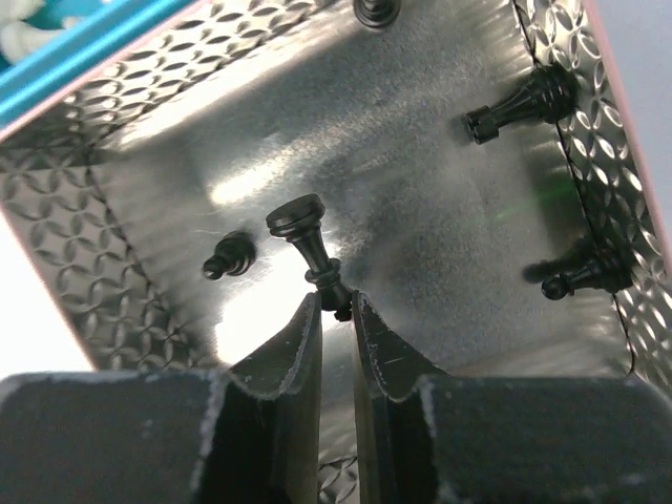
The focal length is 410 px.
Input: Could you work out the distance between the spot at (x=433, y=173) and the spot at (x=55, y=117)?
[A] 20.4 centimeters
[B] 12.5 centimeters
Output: [B]
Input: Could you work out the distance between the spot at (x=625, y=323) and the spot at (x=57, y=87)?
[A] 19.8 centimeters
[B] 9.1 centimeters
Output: [A]
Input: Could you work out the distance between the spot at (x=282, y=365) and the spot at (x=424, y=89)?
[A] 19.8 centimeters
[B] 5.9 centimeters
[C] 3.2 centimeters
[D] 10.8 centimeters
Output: [D]
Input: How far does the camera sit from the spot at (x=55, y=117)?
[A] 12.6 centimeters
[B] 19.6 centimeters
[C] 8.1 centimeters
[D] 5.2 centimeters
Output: [A]
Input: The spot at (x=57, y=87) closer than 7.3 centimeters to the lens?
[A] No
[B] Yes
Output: [A]
